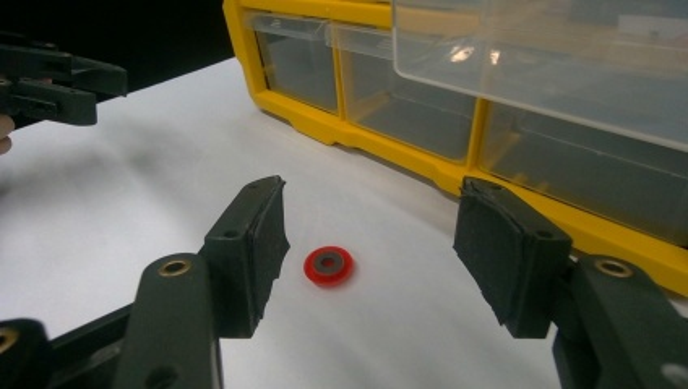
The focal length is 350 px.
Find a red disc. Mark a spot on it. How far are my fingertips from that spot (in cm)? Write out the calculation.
Where the fingertips would meet: pixel (371, 214), depth ≈ 11.2 cm
Red disc: pixel (328, 265), depth ≈ 21.0 cm
Ahead = object depth - fingertip depth = 21.0 - 11.2 = 9.8 cm
Right of the fingertips ≈ -1.8 cm
Down from the fingertips ≈ 3.6 cm
Total distance = √(ahead² + right² + down²) = √(9.8² + (-1.8)² + 3.6²) = 10.6 cm
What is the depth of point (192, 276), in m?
0.067
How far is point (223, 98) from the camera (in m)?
0.433
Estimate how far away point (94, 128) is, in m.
0.390
